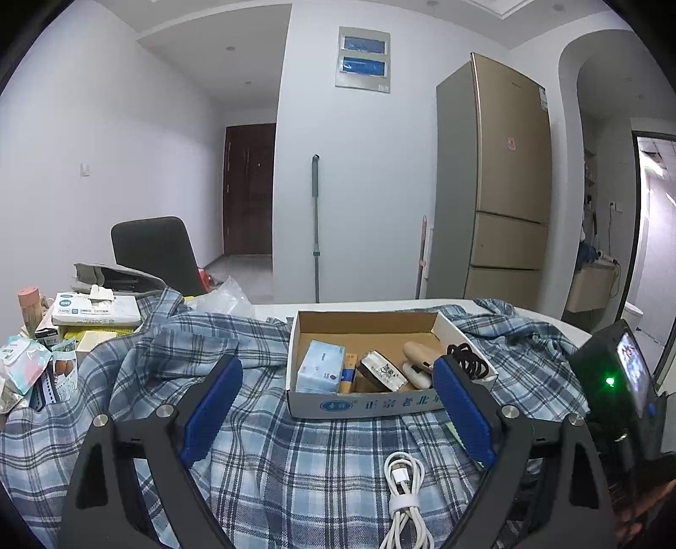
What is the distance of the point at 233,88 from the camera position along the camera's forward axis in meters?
2.46

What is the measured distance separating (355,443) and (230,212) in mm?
4242

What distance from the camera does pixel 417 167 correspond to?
1.38 m

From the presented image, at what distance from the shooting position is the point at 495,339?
0.40 m

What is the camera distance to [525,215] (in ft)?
3.27

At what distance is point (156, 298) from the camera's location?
0.41m

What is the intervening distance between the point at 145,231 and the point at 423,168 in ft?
4.78

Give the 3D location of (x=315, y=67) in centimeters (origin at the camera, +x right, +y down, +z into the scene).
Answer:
(-13.2, -128.6, 113.0)

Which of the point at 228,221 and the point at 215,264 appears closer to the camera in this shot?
the point at 215,264

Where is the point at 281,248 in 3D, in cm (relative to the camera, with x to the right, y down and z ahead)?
(-32.6, -21.0, 146.5)

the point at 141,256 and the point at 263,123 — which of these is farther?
the point at 263,123

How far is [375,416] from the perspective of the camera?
0.813 ft

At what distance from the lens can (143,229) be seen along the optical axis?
0.73 meters

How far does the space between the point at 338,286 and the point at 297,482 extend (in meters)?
1.40

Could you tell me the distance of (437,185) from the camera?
4.574 feet

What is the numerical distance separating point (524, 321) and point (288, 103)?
4.952 ft

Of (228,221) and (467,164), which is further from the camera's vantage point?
(228,221)

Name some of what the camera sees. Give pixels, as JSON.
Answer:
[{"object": "cable", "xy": [403, 494]}]
